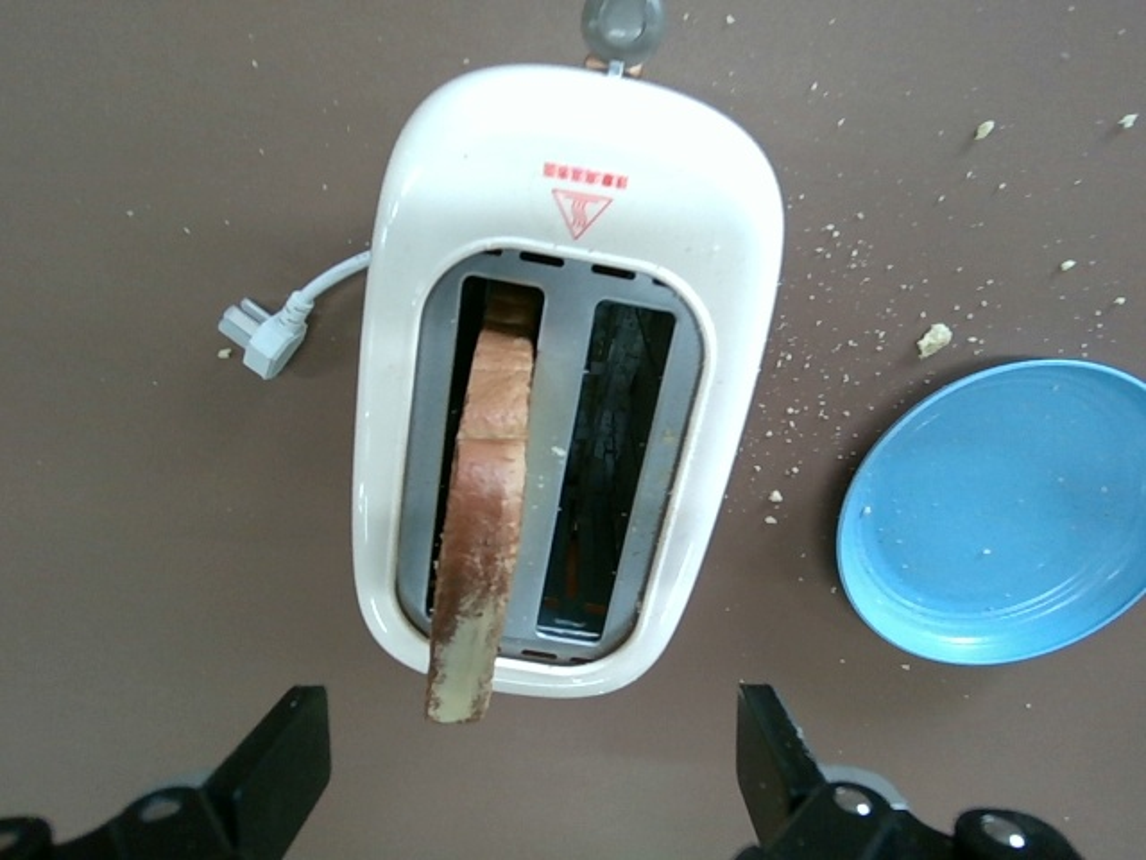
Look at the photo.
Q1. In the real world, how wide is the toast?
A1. 1.8 cm.

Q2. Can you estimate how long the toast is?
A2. 13.3 cm.

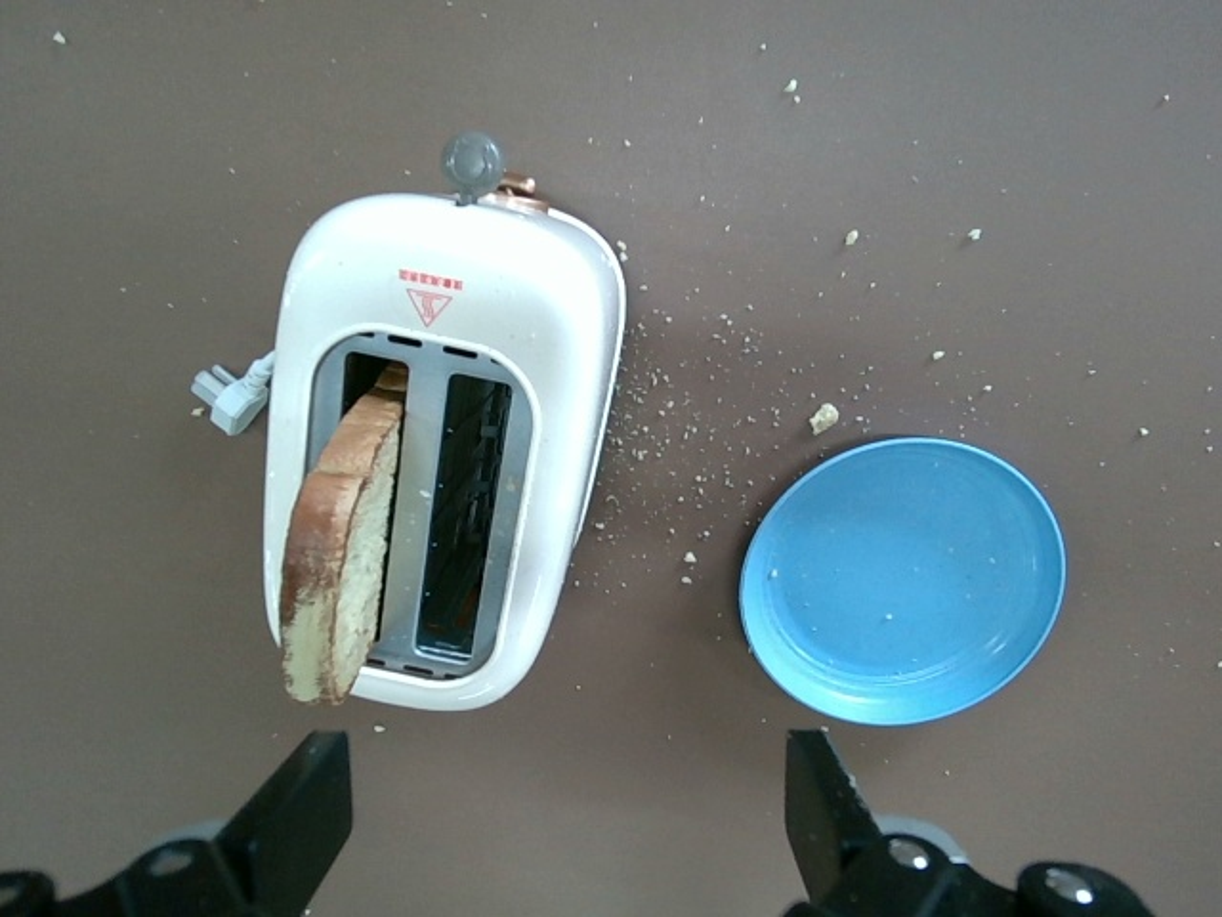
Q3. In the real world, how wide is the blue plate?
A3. 19.6 cm.

